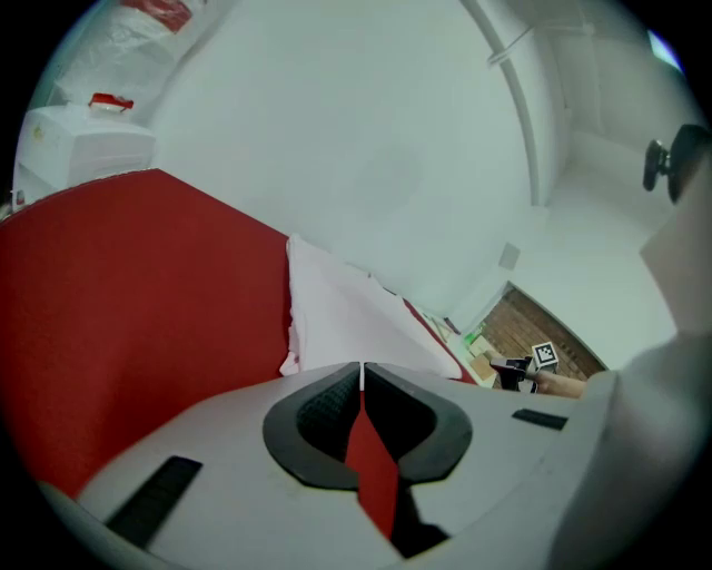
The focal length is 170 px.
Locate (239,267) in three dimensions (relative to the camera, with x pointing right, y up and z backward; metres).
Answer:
(-0.196, 0.024, -0.239)

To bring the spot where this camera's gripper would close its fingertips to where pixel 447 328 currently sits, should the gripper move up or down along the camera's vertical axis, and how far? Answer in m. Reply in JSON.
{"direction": "down", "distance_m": 0.255}

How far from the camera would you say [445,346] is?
685 mm

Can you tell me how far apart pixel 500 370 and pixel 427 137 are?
2.666 feet

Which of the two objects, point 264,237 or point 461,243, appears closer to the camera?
point 264,237

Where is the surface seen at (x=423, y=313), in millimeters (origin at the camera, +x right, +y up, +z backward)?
(367, -181, -940)

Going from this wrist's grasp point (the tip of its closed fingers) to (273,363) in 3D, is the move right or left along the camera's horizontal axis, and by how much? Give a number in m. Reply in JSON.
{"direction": "left", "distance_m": 0.102}

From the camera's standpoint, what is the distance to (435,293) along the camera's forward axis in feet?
3.35

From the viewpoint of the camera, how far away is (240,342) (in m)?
0.15

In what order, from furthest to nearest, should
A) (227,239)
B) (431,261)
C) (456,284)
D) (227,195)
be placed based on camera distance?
(456,284) → (431,261) → (227,195) → (227,239)

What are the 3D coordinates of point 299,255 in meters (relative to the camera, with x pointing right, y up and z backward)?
(-0.149, 0.066, -0.395)

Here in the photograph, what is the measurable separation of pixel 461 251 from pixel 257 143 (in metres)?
1.06

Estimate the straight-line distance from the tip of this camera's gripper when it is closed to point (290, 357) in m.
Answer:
0.11

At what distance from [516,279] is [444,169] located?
1.23 m

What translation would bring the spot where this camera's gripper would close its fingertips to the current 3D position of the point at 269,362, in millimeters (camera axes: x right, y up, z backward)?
(-105, -32, -47)

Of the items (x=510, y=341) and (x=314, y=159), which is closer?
(x=314, y=159)

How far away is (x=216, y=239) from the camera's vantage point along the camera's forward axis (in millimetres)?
243

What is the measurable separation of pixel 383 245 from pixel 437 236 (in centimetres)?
31.0

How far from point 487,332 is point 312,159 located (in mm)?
1751

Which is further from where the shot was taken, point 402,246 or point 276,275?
point 402,246

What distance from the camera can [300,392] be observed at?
0.224 feet

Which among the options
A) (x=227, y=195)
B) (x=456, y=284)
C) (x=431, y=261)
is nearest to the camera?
(x=227, y=195)

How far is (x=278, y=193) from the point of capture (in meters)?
0.42

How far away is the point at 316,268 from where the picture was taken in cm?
39.8

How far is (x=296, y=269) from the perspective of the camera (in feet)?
1.07

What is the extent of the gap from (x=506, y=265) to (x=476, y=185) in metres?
0.93

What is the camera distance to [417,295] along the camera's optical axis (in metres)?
0.95
